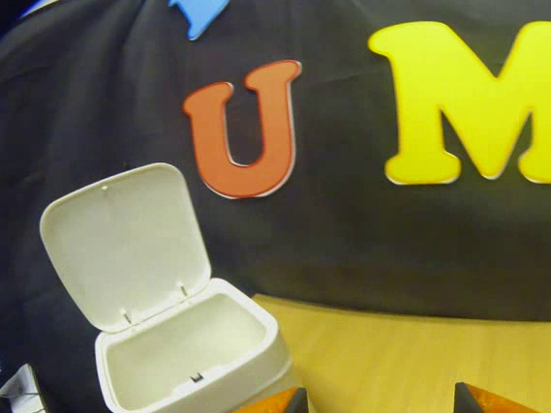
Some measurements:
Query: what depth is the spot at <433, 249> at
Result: 0.474 m
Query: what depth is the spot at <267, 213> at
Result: 0.653 m
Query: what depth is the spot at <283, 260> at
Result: 0.682 m
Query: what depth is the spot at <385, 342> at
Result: 0.539 m
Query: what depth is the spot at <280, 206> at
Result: 0.628 m
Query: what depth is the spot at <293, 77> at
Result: 0.545 m
